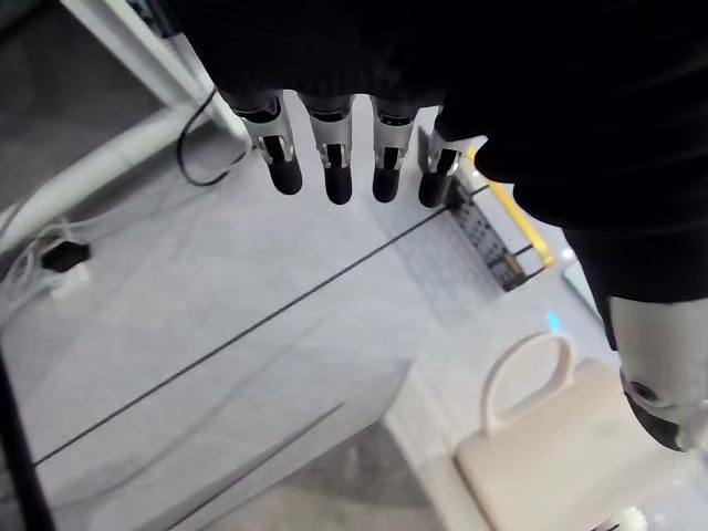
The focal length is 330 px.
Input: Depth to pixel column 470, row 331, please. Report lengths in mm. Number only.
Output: 550
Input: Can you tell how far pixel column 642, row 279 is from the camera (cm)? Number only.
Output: 9.4
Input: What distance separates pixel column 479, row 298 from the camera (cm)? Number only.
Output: 56.2
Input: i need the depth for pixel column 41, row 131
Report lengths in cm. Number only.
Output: 79.1
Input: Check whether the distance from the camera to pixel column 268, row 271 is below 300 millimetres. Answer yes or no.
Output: no
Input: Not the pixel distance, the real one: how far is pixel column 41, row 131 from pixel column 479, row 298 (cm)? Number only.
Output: 108.9
